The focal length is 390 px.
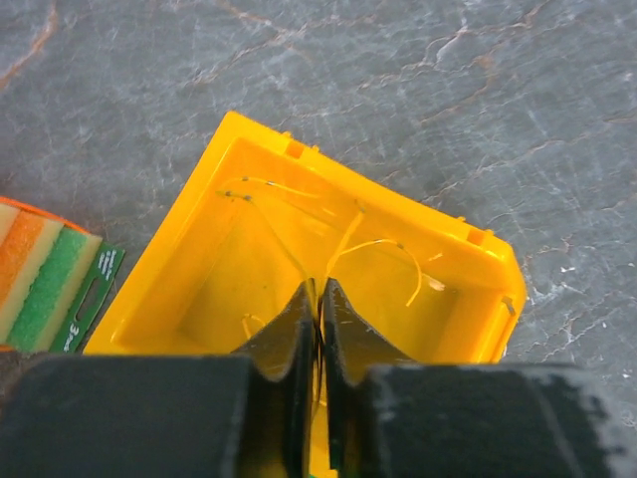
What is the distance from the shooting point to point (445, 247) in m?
0.18

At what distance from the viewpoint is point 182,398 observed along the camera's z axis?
0.104 feet

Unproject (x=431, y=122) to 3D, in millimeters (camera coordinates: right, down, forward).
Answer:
(71, -78, 261)

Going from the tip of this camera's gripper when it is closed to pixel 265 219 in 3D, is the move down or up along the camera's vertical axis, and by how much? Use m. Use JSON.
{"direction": "up", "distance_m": 0.032}

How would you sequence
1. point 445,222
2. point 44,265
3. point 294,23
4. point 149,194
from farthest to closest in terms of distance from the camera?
point 294,23 → point 149,194 → point 44,265 → point 445,222

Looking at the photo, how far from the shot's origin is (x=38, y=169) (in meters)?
0.24

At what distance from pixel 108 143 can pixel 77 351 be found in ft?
0.42

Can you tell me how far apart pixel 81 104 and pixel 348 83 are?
175 mm

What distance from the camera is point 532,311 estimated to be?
0.24 m

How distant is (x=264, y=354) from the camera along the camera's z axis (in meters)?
0.08

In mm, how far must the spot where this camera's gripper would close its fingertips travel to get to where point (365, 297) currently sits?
95

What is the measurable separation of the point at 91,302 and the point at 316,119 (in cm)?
17.8

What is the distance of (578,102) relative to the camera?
10.61 inches

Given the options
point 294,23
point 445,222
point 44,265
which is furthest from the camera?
point 294,23

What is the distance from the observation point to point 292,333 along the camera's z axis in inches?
3.69

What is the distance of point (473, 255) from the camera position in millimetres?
175

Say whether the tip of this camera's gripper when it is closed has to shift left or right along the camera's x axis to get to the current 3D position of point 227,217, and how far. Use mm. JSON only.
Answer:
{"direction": "left", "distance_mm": 49}

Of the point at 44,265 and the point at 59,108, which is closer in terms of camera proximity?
the point at 44,265

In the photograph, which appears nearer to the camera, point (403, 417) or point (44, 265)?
point (403, 417)

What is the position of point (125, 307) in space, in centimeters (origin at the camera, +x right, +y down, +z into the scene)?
(-7.9, 2.7, 15.5)

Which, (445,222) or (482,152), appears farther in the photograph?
(482,152)

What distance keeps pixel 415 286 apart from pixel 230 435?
0.710 feet

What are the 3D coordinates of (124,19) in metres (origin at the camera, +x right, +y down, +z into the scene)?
(-0.135, -0.149, 0.260)

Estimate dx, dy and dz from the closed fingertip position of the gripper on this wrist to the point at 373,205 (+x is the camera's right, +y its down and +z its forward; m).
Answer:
(0.024, -0.035, 0.023)

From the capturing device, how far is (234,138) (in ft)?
0.56

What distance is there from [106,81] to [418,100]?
0.21 meters

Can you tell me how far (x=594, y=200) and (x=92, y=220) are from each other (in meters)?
0.33
